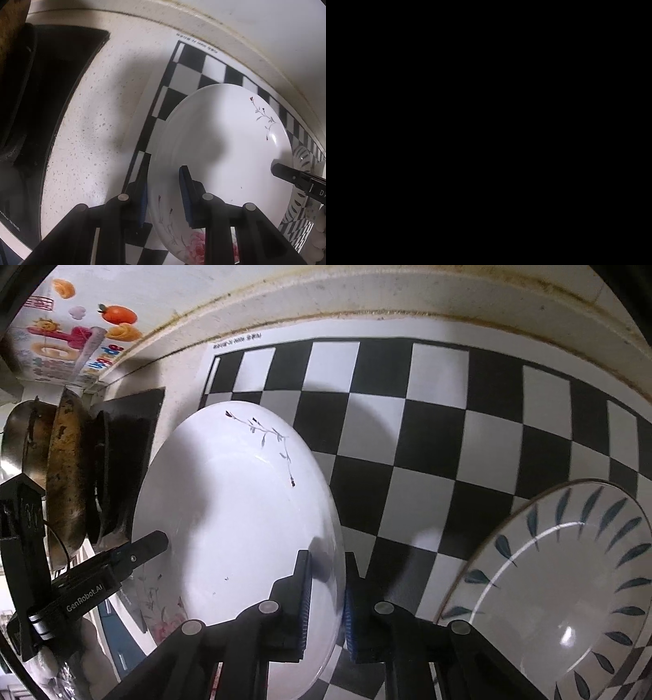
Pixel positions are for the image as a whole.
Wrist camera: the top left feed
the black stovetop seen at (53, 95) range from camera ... 16.6 cm
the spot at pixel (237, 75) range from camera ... 23.5 cm
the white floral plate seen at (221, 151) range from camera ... 17.7 cm
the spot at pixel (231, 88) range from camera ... 15.8 cm
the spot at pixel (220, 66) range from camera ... 22.9 cm
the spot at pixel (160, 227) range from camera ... 10.5 cm
